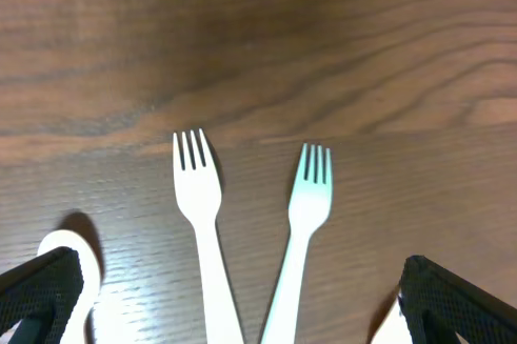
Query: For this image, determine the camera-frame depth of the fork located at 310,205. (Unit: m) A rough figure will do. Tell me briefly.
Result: The depth of the fork located at 310,205 is 0.21 metres.
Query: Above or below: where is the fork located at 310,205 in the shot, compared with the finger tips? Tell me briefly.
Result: In the shot, the fork located at 310,205 is above the finger tips.
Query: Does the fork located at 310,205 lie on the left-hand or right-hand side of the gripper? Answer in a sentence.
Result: Aligning the TCP with the fork located at 310,205 requires a shift to the right.
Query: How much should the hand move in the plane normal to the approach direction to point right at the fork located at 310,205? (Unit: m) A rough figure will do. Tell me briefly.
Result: It's 0.04 metres to the right and 0.04 metres down.
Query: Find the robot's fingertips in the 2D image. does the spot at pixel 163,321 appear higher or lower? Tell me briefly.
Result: In the 2D image, the spot at pixel 163,321 appears lower than the robot's fingertips.
